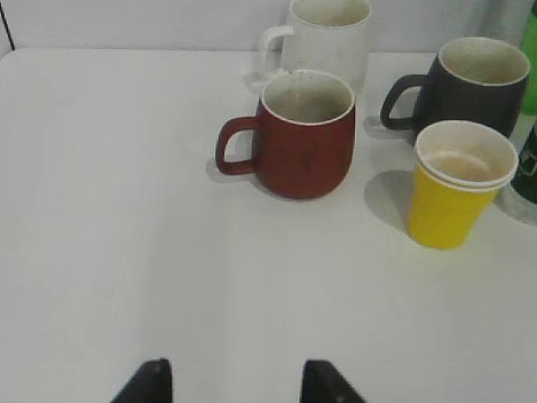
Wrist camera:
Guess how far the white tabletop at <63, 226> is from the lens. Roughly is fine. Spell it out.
forty-eight centimetres
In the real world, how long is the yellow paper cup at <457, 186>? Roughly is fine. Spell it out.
ten centimetres
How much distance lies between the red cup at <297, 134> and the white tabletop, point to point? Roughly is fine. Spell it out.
twenty-one centimetres
